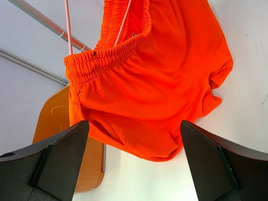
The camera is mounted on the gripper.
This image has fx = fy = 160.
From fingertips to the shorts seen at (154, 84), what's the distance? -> 0.218 meters.
